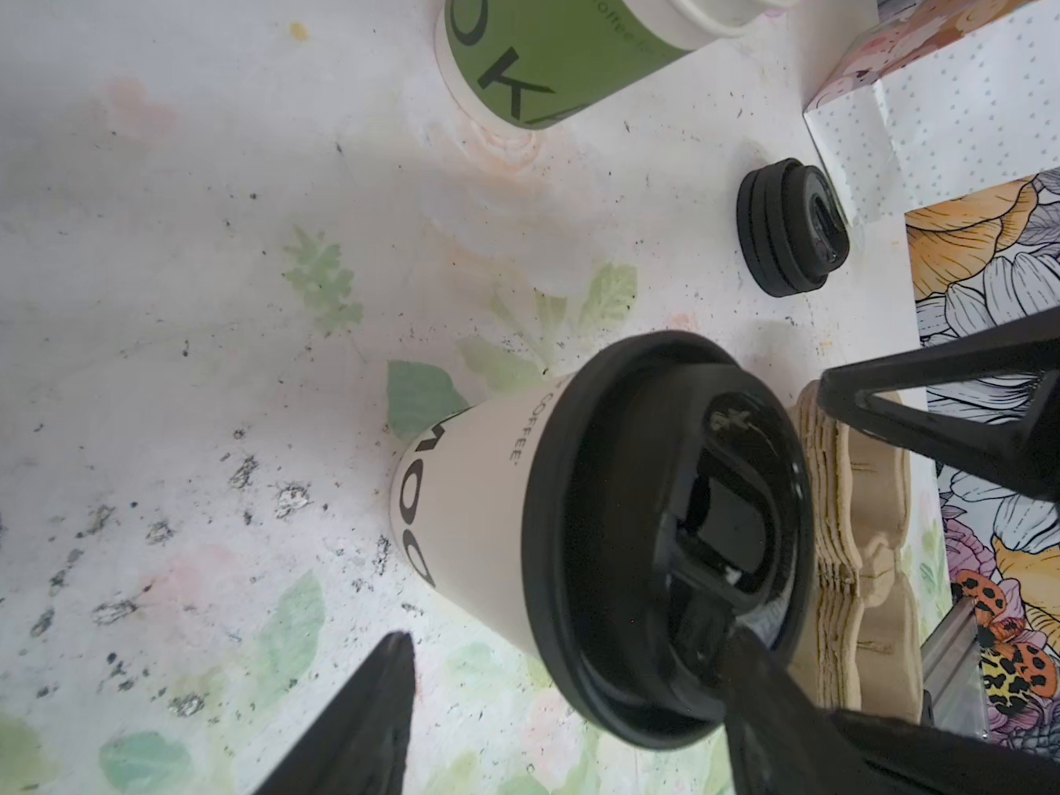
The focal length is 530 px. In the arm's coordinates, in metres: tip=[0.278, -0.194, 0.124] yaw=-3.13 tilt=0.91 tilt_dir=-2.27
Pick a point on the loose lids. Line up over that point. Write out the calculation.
Loose lids: pixel (791, 237)
Where the gripper would land: (553, 662)
Offset right in the picture ≈ 0.263 m
Offset up in the picture ≈ 0.174 m
Picture right, in the arm's axes = (cos(yaw), sin(yaw)) = (cos(-3.13), sin(-3.13)) = (-1.000, -0.012)
Picture up, in the arm's axes = (-sin(yaw), cos(yaw)) = (0.012, -1.000)
Move = offset right × picture right + offset up × picture up = 0.263 × (-1.000, -0.012) + 0.174 × (0.012, -1.000) = (-0.261, -0.177) m
Goal = tip + move = (0.278, -0.194) + (-0.261, -0.177) = (0.017, -0.371) m
Distance to move = √((-0.261)² + (-0.177)²) = 0.315 m
Lined up already (within 0.02 m)? 0.315 ≥ 0.02, so no
